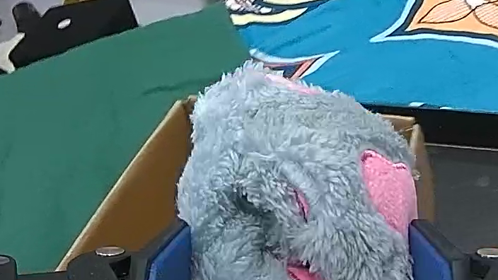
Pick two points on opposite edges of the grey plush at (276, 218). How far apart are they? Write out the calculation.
Real size ≈ 4.8 cm
Endpoints: (182, 219), (383, 217)
Apparent size = √((383 − 182)² + (219 − 217)²) = 201 px
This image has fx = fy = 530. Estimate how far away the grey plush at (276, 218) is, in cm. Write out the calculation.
Distance = focal length × real size / apparent size = 530 × 4.8 / 201 = 12.7 cm
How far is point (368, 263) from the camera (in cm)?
11.5
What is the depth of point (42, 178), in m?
0.46
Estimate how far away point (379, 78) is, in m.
0.48
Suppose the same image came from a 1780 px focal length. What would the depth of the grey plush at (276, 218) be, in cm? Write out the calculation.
Distance = focal length × real size / apparent size = 1780 × 4.8 / 201 = 42.5 cm
